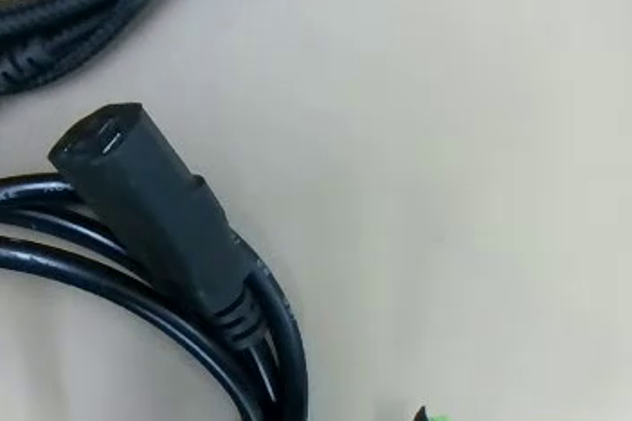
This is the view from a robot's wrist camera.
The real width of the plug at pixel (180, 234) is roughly 2.0 cm.
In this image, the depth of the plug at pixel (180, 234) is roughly 12.1 cm.
